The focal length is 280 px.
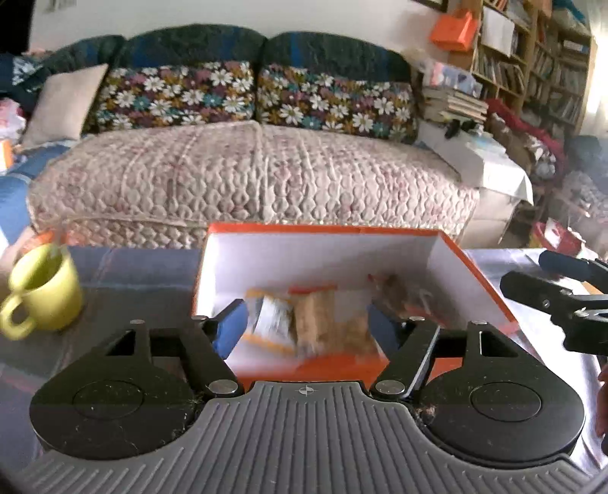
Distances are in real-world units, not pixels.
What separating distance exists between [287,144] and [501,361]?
0.902m

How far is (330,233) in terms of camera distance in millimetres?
310

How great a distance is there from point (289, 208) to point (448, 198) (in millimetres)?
536

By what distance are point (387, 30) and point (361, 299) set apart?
1.712m

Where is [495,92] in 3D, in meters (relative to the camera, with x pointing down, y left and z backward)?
(-0.999, -1.274, -1.451)

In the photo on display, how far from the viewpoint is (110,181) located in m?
0.596

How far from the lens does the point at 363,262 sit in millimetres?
342

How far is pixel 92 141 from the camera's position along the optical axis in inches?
29.89

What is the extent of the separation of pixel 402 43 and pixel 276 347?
1.836m

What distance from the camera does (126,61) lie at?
916 millimetres

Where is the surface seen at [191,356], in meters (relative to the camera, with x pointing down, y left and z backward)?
(0.034, 0.034, -0.072)

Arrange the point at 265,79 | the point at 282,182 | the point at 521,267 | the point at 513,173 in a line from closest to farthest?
the point at 521,267
the point at 282,182
the point at 513,173
the point at 265,79

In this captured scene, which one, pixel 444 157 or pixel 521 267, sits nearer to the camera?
pixel 521 267

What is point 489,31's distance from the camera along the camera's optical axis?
1150 mm

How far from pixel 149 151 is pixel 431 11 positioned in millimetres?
1878

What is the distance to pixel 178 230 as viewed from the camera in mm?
687

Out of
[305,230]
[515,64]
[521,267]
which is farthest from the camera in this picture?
[515,64]

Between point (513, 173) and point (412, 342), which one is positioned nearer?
point (412, 342)

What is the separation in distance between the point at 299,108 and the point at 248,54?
1.248 ft

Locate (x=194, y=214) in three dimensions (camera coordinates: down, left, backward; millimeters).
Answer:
(-60, 295, -682)

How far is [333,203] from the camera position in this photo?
765 mm

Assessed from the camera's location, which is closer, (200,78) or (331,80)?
(200,78)

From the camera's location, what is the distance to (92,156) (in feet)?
2.092
